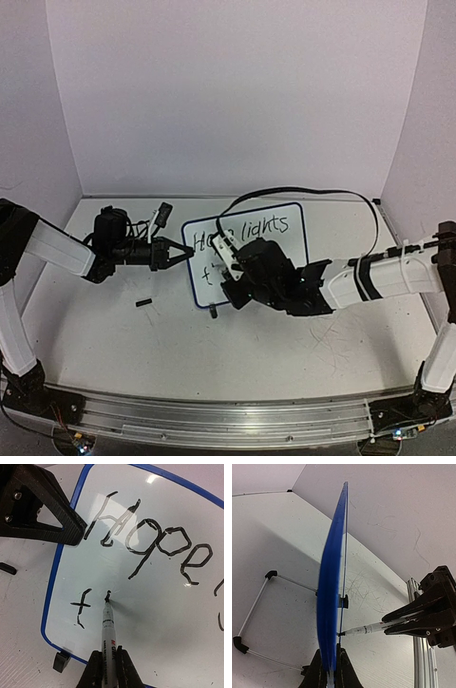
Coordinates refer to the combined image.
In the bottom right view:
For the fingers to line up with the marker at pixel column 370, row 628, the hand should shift 4.0 centimetres to the right.
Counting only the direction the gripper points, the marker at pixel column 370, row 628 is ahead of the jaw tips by 5.4 centimetres.
